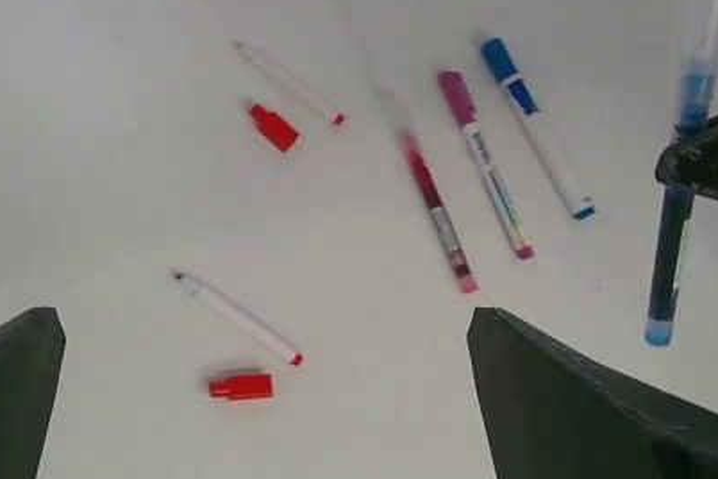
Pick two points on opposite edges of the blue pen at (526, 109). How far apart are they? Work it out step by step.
Real size ≈ 14.2 cm
Endpoints: (488, 42), (586, 216)
Apparent size = √((586 − 488)² + (216 − 42)²) = 200 px
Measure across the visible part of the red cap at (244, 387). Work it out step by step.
Real size ≈ 3.5 cm
Endpoints: (209, 390), (271, 385)
Apparent size = √((271 − 209)² + (390 − 385)²) = 62 px
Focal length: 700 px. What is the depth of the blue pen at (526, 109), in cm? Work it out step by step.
Depth = focal length × real size ÷ apparent size = 700 × 14.2 ÷ 200 = 49.7 cm
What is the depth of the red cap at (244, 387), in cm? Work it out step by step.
Depth = focal length × real size ÷ apparent size = 700 × 3.5 ÷ 62 = 39.5 cm
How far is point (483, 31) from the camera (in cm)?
51.5
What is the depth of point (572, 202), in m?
0.481
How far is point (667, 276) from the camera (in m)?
0.261
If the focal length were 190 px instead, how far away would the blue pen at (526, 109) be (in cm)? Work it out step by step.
Depth = focal length × real size ÷ apparent size = 190 × 14.2 ÷ 200 = 13.5 cm
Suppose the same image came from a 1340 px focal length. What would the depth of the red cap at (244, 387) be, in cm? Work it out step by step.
Depth = focal length × real size ÷ apparent size = 1340 × 3.5 ÷ 62 = 75.6 cm
